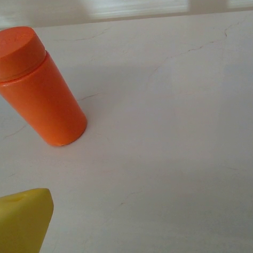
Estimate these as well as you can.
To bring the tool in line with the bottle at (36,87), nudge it left.
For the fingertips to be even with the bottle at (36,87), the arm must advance 9.7 cm.
